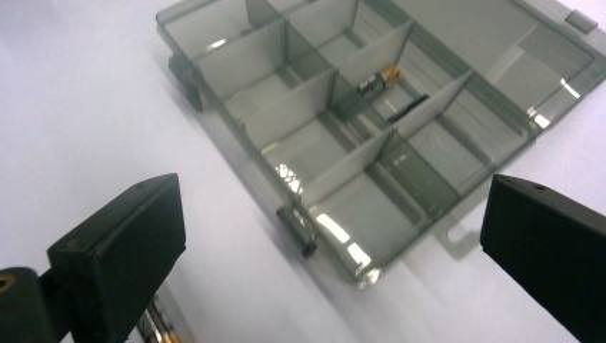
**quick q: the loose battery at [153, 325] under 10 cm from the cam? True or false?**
false

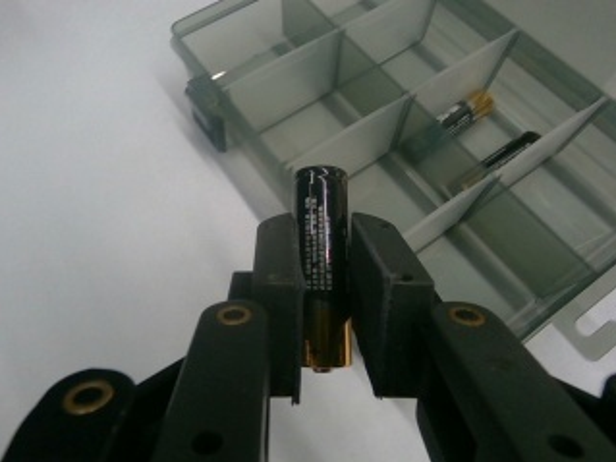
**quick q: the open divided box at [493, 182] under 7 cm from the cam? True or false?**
false

